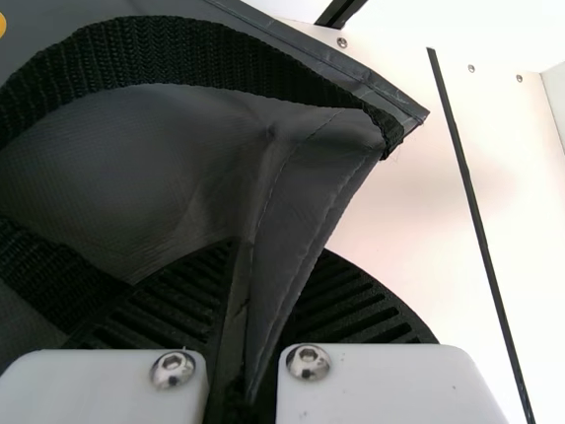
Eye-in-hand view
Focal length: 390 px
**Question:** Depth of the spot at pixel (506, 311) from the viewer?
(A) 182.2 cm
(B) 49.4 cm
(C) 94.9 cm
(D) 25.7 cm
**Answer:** (B)

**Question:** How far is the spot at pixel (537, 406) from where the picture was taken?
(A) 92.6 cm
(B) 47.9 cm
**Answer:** (B)

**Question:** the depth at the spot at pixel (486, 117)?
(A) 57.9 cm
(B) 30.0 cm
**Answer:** (A)

